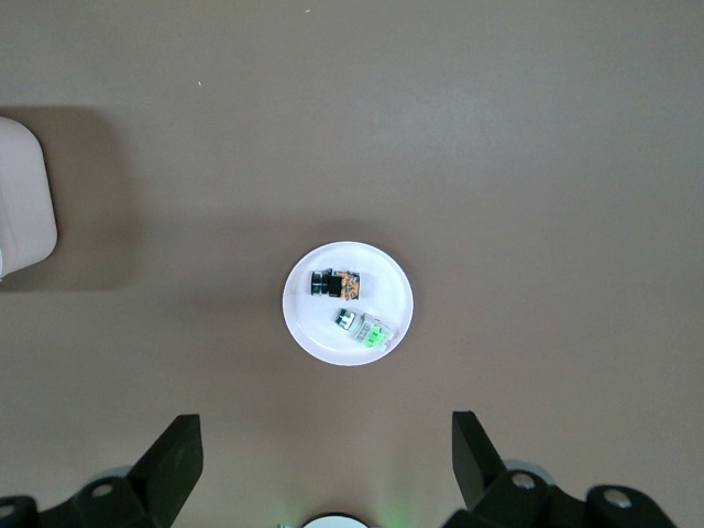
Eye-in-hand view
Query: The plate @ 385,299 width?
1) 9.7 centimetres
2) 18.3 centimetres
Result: 2) 18.3 centimetres
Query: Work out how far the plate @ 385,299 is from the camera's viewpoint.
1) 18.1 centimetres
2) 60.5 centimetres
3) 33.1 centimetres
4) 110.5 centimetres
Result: 2) 60.5 centimetres
